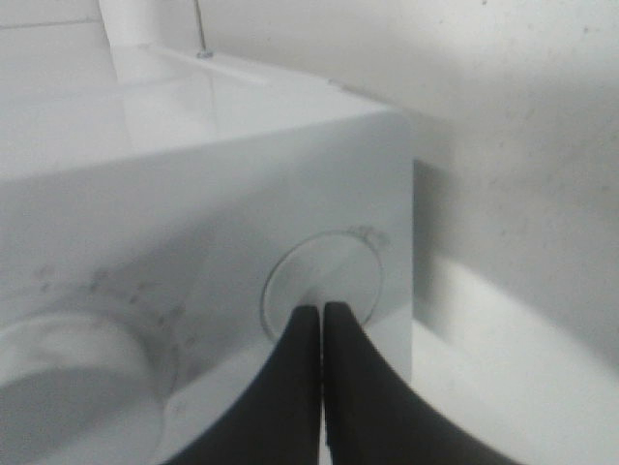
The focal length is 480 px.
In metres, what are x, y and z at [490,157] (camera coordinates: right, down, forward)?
(0.043, -0.014, 0.115)

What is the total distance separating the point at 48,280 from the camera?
8.7 cm

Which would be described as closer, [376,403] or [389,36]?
[376,403]

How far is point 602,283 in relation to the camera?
9.4 cm

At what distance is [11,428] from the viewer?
81mm

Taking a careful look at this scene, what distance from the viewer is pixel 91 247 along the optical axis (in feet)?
0.29

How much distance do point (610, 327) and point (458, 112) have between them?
0.06m

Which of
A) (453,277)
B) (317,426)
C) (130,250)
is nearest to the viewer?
(317,426)

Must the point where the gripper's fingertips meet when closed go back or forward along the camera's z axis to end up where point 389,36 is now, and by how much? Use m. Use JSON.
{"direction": "forward", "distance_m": 0.025}

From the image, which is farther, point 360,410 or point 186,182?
point 186,182

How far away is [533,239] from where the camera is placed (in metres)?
0.11

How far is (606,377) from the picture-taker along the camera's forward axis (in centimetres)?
9.7

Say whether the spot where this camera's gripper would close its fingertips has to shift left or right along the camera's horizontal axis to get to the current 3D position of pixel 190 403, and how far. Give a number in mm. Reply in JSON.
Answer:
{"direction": "left", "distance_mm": 27}

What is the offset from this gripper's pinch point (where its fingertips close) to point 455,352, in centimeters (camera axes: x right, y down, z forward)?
(4.2, 0.8, 2.1)

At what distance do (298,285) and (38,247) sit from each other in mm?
55

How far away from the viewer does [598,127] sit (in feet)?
0.29

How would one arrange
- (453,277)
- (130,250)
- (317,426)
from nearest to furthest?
(317,426), (130,250), (453,277)

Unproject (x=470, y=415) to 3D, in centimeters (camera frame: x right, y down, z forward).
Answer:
(4.6, 5.7, 14.0)

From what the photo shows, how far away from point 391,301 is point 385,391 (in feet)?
0.17

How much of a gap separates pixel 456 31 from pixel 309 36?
0.09 metres

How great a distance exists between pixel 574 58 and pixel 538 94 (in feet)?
0.03

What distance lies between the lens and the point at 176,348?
10.4cm

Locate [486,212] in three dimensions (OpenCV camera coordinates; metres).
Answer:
(0.044, -0.001, 0.119)

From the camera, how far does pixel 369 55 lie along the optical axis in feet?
0.51

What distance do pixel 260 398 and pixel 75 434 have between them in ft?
0.12

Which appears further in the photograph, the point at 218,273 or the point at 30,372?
the point at 218,273

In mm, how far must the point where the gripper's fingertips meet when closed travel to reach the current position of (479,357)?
48
